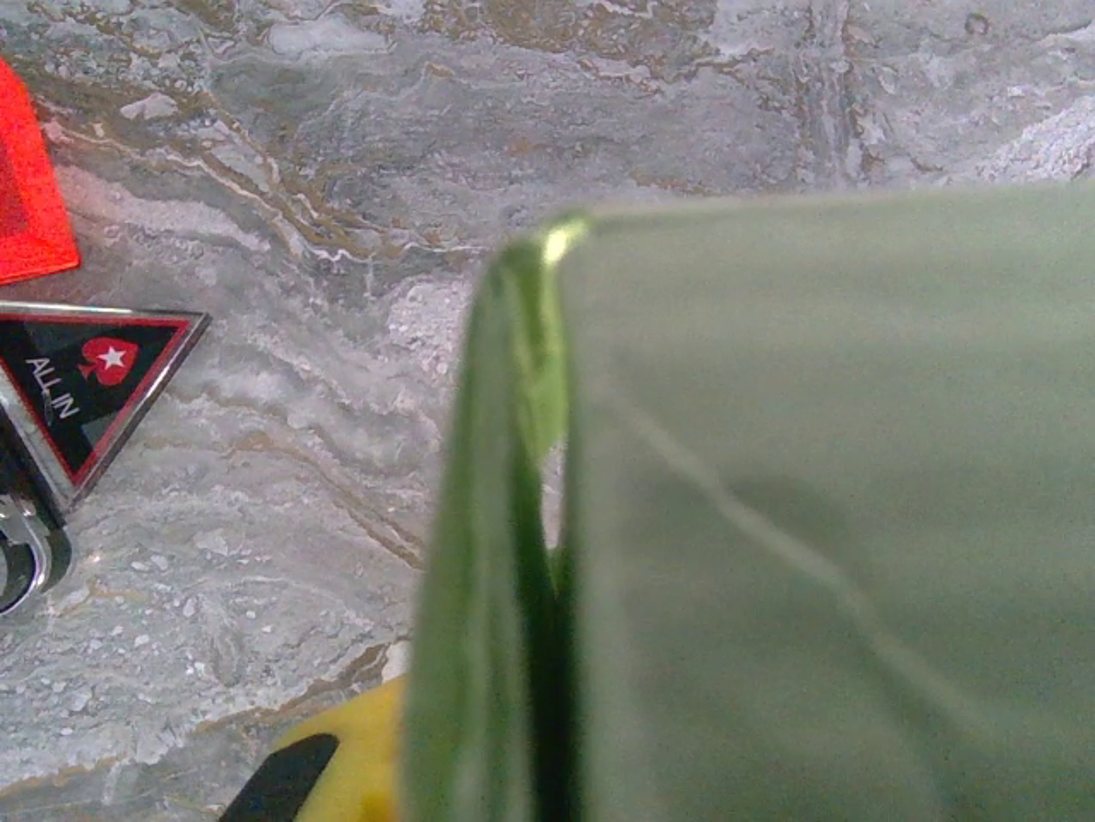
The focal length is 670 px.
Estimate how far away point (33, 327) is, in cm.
19.8
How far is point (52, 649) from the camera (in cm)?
19.9
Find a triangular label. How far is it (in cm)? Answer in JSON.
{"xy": [81, 369], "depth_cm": 20.0}
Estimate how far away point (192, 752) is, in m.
0.206
